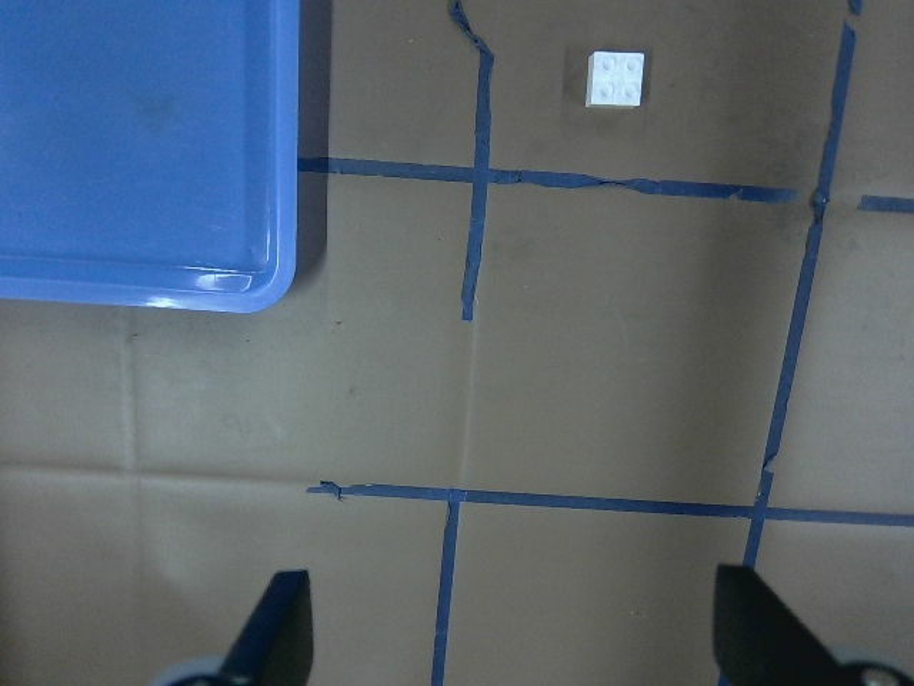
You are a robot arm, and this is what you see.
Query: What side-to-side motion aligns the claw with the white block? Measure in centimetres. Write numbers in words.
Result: right: nine centimetres
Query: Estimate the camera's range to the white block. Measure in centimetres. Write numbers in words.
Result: forty-two centimetres
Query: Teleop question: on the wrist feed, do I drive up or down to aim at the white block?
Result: up
